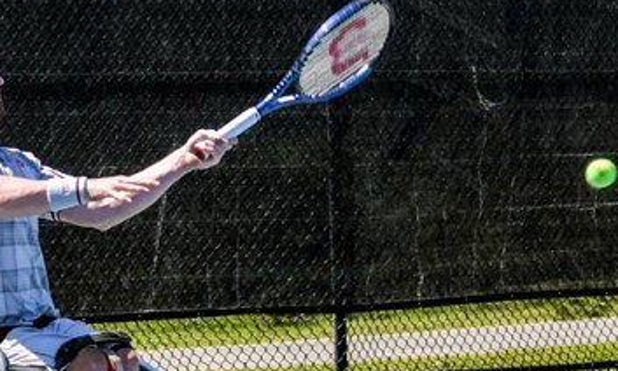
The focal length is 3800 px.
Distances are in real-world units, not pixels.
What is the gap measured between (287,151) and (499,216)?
53.0 inches

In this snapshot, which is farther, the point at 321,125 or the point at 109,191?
the point at 321,125

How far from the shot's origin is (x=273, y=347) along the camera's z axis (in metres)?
20.4

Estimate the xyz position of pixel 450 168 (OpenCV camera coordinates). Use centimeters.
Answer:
(65, -8, 1741)

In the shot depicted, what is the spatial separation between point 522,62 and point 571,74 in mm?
329

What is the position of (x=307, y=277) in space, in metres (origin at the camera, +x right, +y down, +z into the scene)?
(-0.01, 0.41, 16.89)

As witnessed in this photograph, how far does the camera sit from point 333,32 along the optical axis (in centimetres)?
1036

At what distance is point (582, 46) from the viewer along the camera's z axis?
18.0 meters

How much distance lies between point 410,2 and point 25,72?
2223mm

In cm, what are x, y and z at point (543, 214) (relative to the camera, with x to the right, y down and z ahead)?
(109, 14, 1779)

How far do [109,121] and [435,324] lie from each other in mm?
6695

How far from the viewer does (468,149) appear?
17.5 metres

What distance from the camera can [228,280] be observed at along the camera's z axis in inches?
652

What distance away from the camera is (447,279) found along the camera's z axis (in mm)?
17452

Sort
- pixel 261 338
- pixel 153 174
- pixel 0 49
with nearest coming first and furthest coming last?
pixel 153 174 < pixel 0 49 < pixel 261 338

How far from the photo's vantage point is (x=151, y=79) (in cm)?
1626

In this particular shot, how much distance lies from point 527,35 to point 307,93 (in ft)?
24.3

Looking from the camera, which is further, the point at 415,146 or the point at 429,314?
the point at 429,314

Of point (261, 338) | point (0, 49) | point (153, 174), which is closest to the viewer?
point (153, 174)

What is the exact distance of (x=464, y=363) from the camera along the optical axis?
19295 mm

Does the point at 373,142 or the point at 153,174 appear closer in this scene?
the point at 153,174

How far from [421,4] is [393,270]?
1.22 m

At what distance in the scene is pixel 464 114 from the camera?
1743 centimetres
